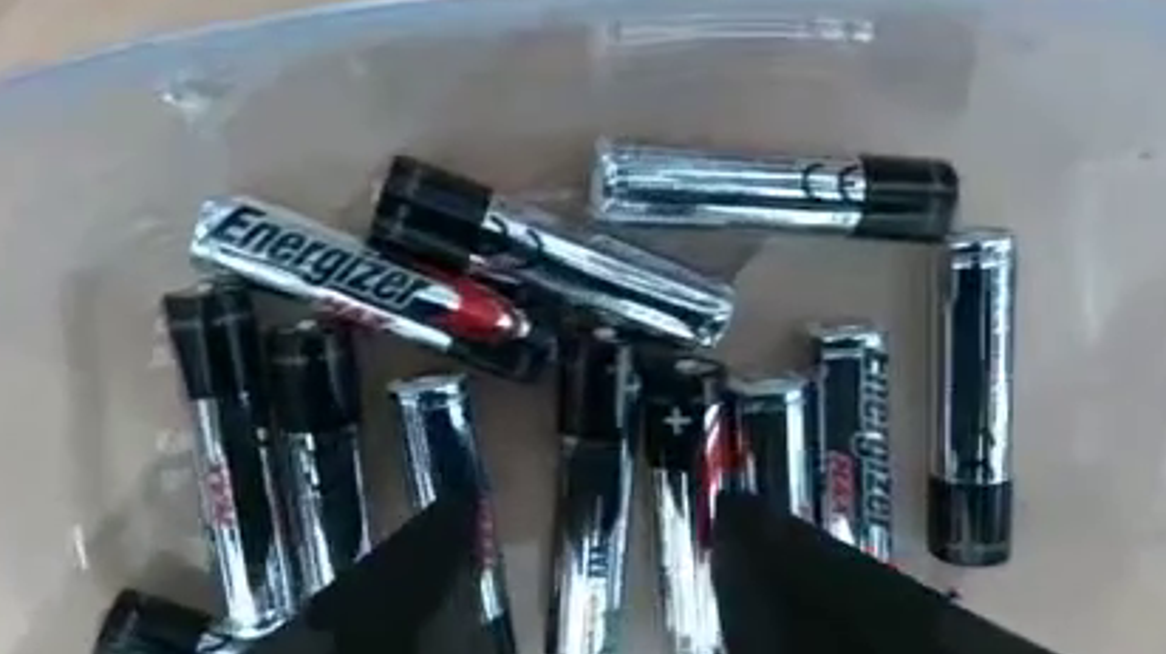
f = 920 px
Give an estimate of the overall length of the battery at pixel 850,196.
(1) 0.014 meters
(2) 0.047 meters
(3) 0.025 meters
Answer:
2
